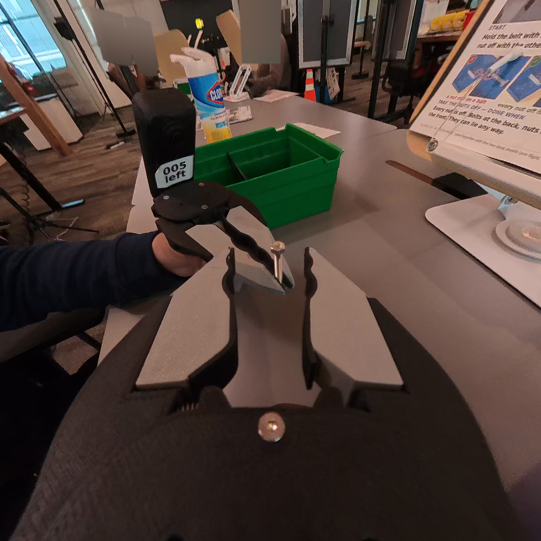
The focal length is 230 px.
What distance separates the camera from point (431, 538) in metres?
0.036

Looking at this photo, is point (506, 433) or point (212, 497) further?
point (506, 433)

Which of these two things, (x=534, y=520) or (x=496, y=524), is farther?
(x=534, y=520)

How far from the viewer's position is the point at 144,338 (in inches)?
2.94

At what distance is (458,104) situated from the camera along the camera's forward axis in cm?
25.5

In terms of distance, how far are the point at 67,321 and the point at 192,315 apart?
466mm

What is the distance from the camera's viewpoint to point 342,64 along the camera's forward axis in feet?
3.469

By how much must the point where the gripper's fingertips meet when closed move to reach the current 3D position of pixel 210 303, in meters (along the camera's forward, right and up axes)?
(-0.063, -0.023, -0.027)

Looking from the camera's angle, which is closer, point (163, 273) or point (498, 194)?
point (163, 273)

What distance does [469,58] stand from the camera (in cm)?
25.2

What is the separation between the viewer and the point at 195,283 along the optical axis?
10.1 centimetres

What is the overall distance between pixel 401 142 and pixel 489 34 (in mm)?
363

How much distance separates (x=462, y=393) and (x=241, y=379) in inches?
7.79

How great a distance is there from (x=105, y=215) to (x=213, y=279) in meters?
2.734

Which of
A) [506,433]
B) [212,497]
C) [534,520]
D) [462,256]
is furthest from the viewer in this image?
[462,256]

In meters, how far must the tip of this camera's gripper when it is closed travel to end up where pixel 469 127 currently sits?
0.269

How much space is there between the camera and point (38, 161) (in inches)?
159.09

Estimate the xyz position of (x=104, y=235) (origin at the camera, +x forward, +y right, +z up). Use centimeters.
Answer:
(197.9, -144.9, 30.3)

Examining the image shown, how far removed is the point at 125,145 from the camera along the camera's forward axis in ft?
13.141

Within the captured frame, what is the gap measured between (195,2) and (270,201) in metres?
6.871

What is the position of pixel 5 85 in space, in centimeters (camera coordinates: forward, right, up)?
(319.8, -373.0, 261.1)

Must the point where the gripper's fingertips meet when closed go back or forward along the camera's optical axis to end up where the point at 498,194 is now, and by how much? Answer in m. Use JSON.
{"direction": "forward", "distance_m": 0.173}

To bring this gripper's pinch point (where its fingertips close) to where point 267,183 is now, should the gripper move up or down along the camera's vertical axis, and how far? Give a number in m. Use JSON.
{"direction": "up", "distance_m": 0.112}

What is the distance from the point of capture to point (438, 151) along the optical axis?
256 mm

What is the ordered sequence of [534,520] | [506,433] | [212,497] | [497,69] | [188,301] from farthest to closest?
[497,69], [506,433], [534,520], [188,301], [212,497]

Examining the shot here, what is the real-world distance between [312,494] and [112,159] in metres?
4.644

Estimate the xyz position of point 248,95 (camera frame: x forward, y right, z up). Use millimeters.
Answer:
(1331, -126, 1023)
